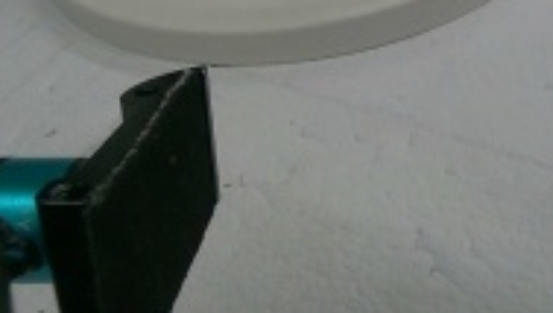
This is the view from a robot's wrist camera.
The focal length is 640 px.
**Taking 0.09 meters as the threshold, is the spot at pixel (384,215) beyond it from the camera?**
yes

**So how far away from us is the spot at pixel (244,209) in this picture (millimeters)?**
Close to 152 millimeters.

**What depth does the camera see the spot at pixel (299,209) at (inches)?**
That's 5.9 inches.

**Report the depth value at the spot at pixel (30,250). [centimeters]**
Estimated at 7.6 centimeters.

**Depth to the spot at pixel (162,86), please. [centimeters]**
The depth is 9.4 centimeters.

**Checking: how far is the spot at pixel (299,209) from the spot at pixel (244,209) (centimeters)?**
About 1.3 centimeters, straight-line.

